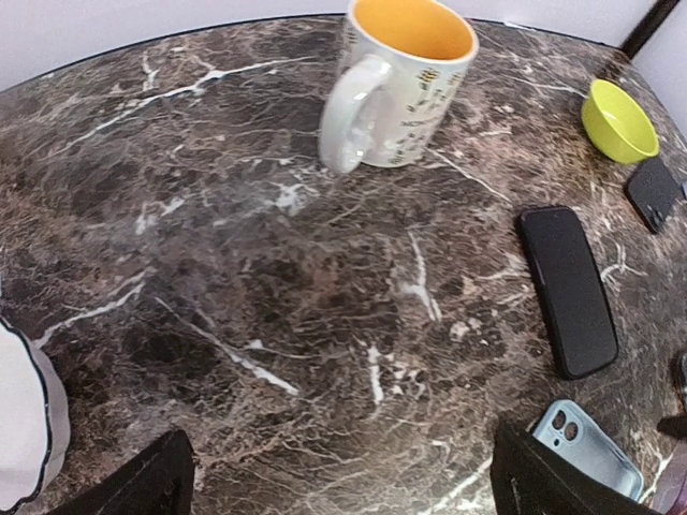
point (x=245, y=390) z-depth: 22 centimeters.
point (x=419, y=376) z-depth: 24 centimeters.
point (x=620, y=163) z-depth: 35 centimeters.
